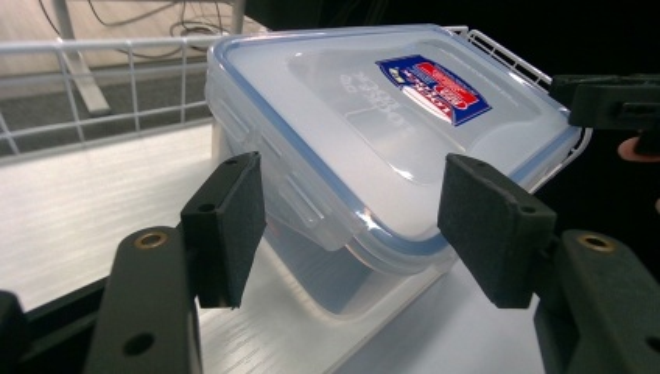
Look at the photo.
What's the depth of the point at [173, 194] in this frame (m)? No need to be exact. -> approx. 0.39 m
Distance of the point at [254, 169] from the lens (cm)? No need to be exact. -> approx. 10 cm
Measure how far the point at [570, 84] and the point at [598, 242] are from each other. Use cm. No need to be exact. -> approx. 20 cm
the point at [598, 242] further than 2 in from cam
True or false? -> true
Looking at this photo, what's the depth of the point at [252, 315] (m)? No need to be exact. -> approx. 0.32 m
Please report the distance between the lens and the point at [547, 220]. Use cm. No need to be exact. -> approx. 7 cm
